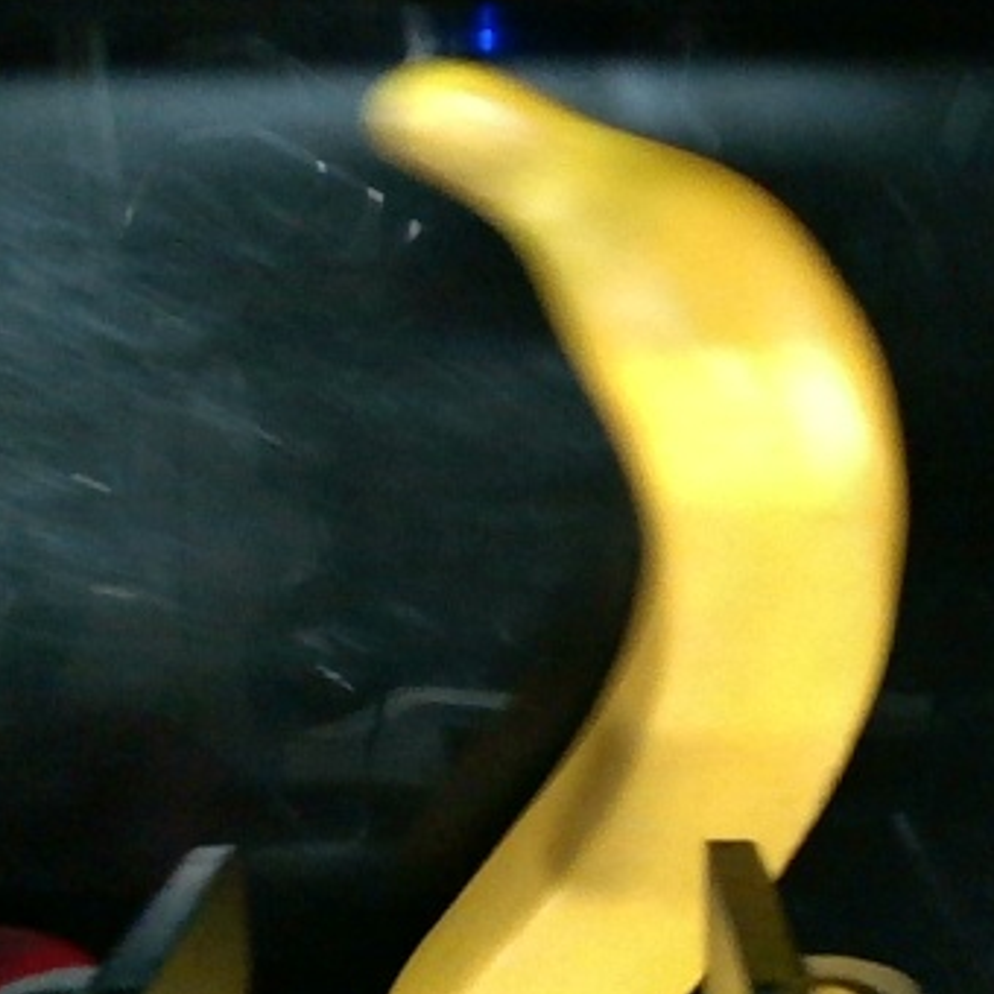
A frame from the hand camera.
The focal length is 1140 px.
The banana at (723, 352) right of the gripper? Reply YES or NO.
YES
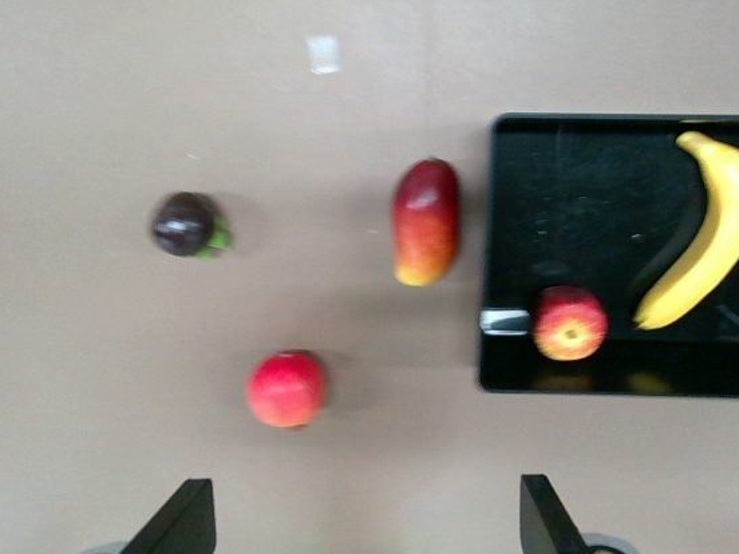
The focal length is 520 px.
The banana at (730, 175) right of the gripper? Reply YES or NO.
YES
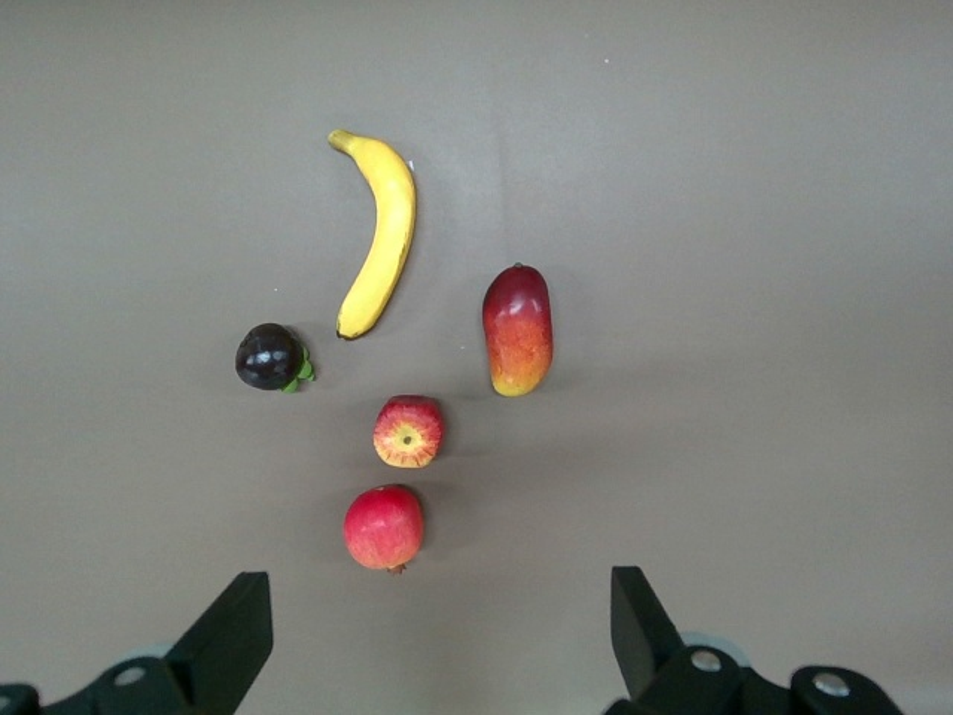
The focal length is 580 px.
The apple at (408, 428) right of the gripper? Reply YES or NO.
NO
